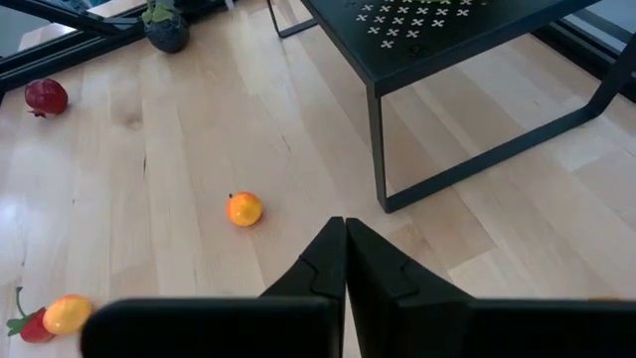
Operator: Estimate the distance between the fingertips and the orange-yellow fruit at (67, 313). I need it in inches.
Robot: around 11.4 in
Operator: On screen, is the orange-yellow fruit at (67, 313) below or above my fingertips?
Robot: below
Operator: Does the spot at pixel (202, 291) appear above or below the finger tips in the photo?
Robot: below
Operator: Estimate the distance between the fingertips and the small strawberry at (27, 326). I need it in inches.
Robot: around 12.9 in
